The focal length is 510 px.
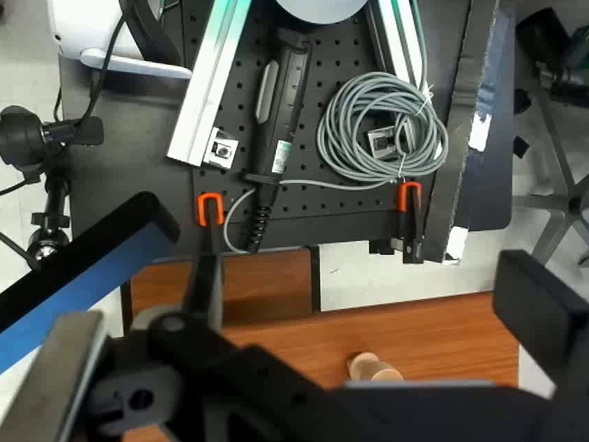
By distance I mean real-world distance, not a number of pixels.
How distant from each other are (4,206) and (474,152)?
107.3 cm

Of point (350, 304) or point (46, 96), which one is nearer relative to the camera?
point (46, 96)

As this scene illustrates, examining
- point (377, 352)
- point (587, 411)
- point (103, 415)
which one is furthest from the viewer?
point (377, 352)

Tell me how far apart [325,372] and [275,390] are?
60.8 centimetres

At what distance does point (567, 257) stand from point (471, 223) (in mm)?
1151

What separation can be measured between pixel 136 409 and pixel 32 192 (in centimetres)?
126.6

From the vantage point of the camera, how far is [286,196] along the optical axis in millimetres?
634

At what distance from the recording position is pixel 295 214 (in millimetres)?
644

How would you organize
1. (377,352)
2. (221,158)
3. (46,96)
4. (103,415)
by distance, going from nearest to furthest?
1. (103,415)
2. (221,158)
3. (377,352)
4. (46,96)

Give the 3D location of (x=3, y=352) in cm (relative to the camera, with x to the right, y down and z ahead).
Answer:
(-18.4, 8.3, 31.5)

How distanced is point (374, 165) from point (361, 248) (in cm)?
92.4

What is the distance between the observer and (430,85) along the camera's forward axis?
0.68m

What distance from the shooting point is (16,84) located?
1.17 m

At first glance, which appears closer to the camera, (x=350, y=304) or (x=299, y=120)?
(x=299, y=120)

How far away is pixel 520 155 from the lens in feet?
5.30

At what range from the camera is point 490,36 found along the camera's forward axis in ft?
2.22

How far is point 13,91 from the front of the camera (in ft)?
3.85

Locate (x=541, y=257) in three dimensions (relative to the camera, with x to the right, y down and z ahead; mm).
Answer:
(741, 108, 1566)

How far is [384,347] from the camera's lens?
0.69 meters

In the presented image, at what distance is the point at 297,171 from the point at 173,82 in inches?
7.13

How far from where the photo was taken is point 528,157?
164.2cm

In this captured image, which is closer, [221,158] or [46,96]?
[221,158]

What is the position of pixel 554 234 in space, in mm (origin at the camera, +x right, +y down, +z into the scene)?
(754, 40, 1513)
